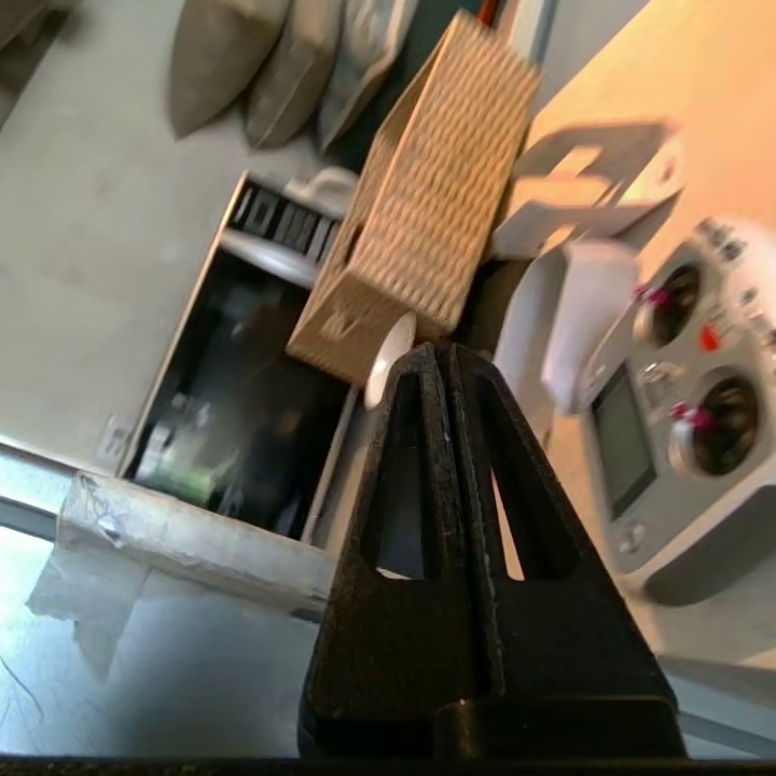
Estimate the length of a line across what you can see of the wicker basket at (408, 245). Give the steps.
Real span ≈ 46.6 cm
Opposite edges: (351, 383), (496, 39)
Apparent span = sqrt((496 - 351)^2 + (383 - 39)^2) = 373 px
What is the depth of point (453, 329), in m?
0.762
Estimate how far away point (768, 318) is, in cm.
29.8
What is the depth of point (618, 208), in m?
0.542
